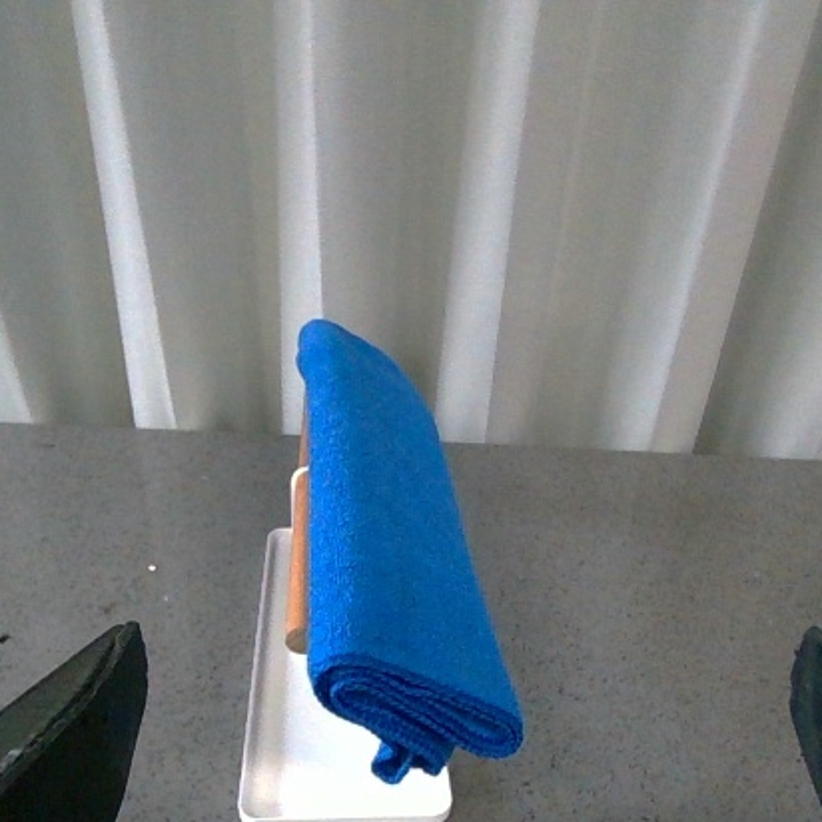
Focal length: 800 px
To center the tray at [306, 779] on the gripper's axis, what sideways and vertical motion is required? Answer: left 5.2 centimeters, then down 26.8 centimeters
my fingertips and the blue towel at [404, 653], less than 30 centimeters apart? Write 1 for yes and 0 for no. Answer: 1
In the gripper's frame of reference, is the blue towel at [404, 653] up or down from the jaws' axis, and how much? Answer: down 13.3 centimeters
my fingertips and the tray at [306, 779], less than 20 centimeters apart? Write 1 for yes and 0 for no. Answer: 0
